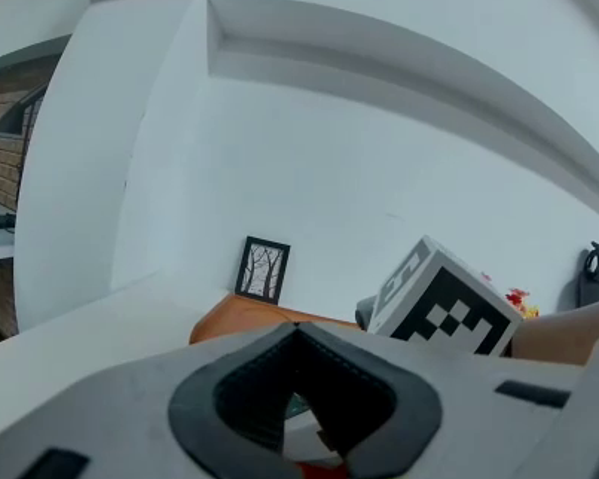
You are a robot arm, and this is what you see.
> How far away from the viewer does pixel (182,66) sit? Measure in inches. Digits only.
15.1
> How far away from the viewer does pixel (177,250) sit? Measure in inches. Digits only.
21.7
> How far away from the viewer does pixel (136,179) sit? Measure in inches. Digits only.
14.6
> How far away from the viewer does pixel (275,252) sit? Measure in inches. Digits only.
21.8
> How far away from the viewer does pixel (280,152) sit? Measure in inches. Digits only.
21.4
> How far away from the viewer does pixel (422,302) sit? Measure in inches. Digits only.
4.0
